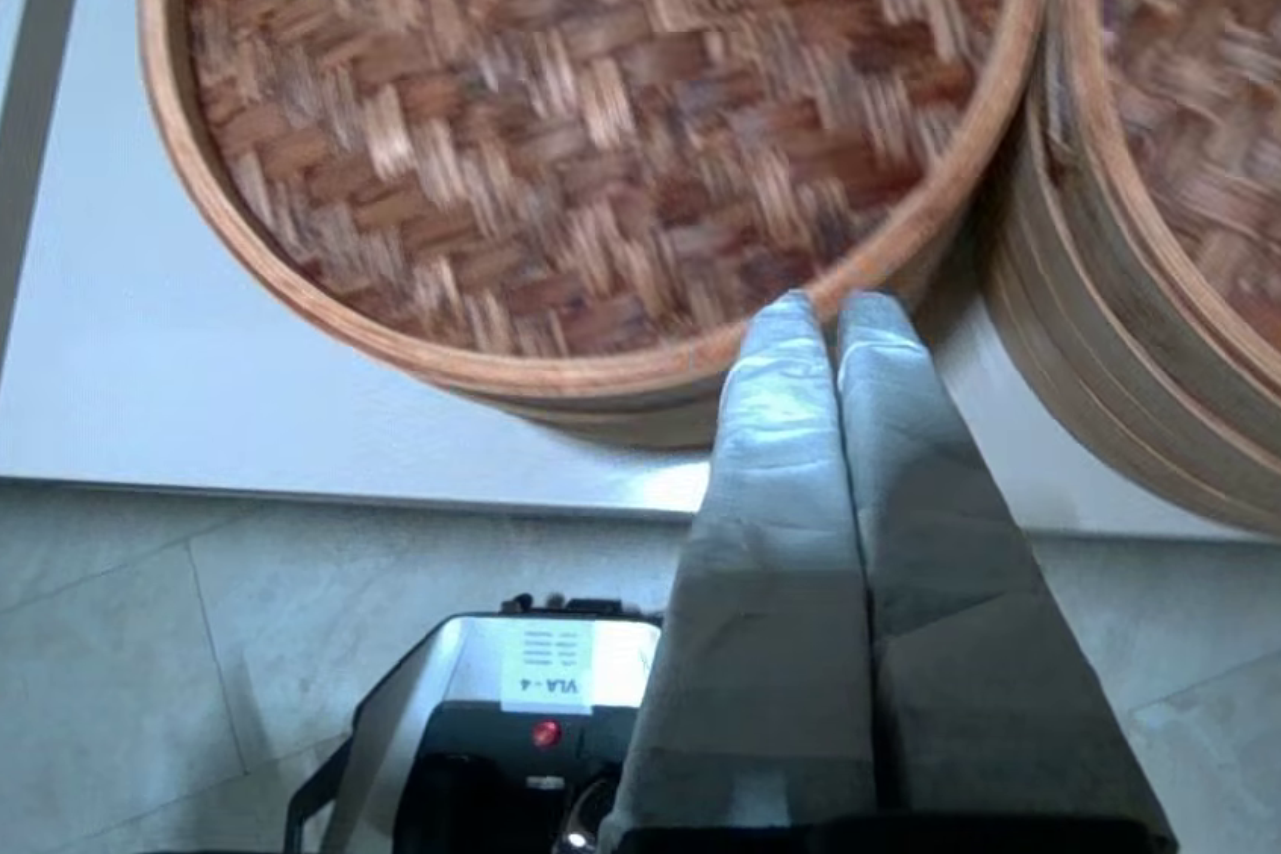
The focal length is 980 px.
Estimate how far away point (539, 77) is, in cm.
30.2
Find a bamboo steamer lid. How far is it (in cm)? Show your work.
Position in the image: (589, 41)
Edges: (153, 106), (1013, 106)
Size in pixels = 1013 − 153 = 860 px
Physical size ≈ 26.3 cm
Distance from the camera = focal length × physical size ÷ size in pixels = 980 × 26.3 ÷ 860 = 30.0 cm
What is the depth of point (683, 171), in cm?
29.2
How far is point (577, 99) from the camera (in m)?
0.299
